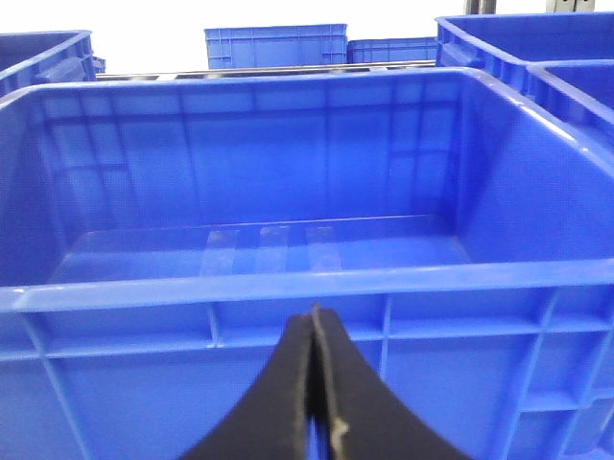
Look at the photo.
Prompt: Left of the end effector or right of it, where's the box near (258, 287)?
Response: left

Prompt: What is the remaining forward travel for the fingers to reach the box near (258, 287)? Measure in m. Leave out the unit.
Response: 0.051

